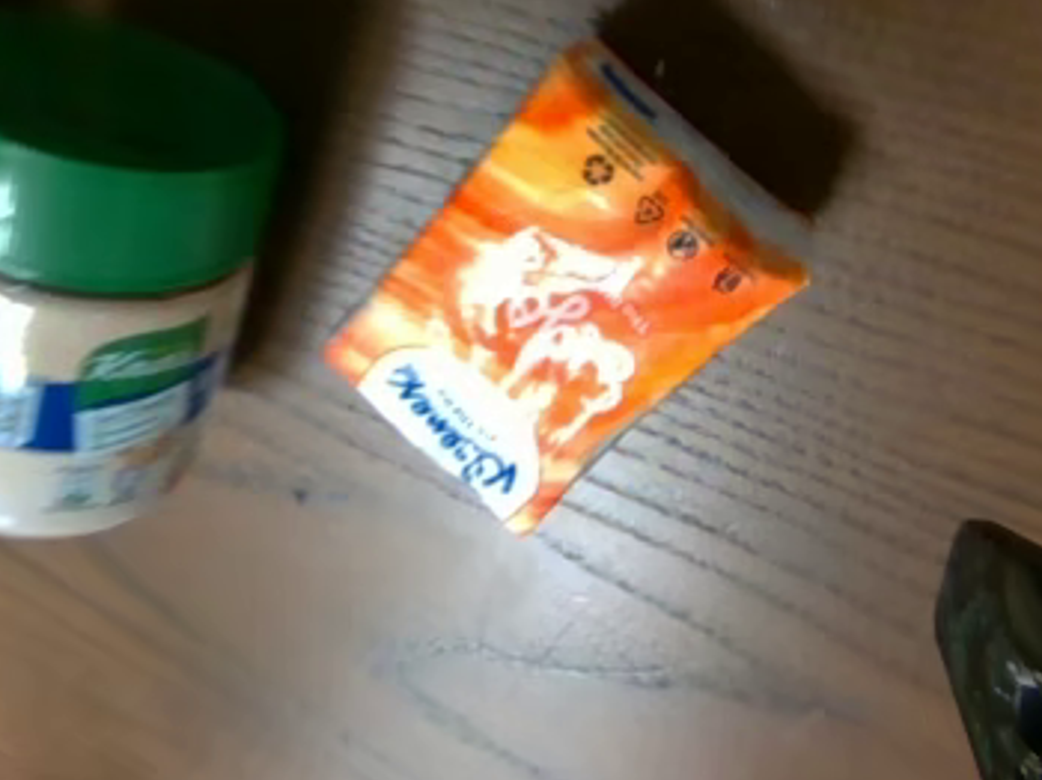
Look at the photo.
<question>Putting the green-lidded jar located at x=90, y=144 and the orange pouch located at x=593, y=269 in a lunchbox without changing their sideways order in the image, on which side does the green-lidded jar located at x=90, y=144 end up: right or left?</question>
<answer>left</answer>
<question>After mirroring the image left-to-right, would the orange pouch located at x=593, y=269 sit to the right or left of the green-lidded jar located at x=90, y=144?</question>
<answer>left</answer>
